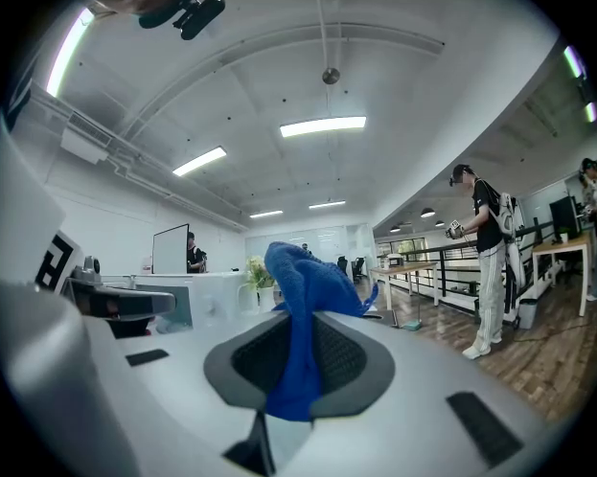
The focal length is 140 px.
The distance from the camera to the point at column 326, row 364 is 78 mm.
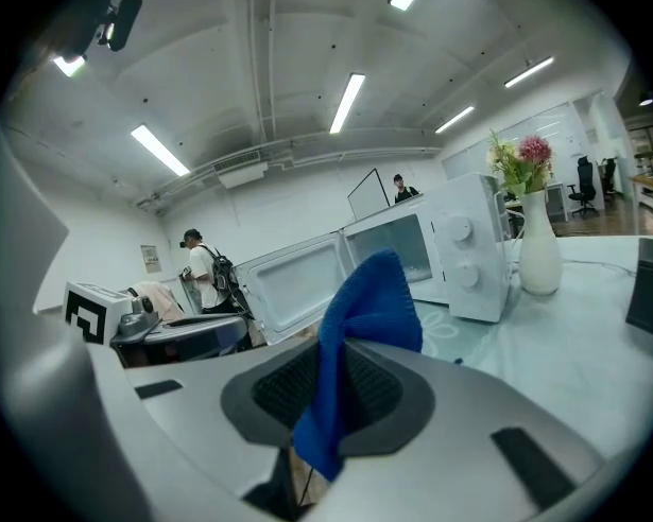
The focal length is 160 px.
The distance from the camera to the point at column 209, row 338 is 124 mm.
